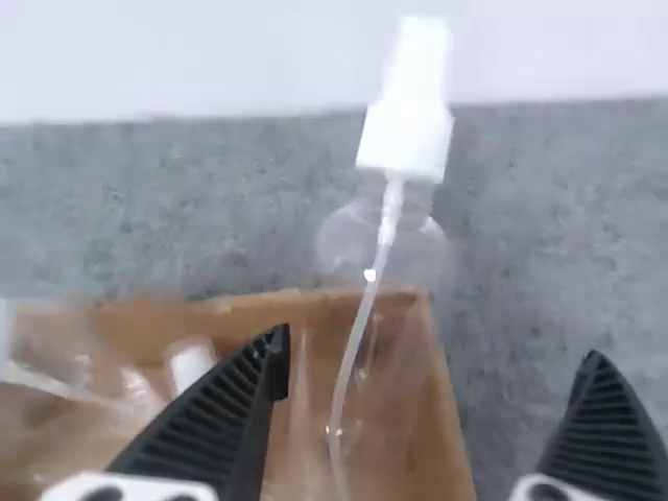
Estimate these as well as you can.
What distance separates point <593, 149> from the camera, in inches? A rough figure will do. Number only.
12

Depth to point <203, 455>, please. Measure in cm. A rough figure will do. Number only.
8

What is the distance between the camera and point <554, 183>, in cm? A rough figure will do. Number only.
29

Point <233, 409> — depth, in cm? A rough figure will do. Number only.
10

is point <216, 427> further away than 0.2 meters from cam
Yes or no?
No.

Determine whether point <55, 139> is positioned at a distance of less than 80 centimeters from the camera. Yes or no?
Yes.

